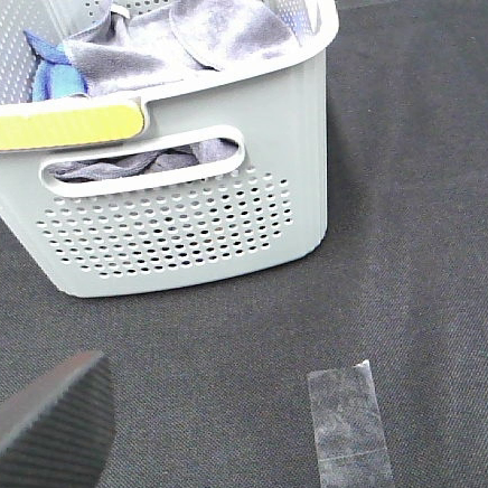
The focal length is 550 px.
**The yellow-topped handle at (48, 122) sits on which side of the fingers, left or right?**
Left.

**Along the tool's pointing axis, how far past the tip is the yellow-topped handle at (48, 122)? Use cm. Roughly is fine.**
Approx. 21 cm.

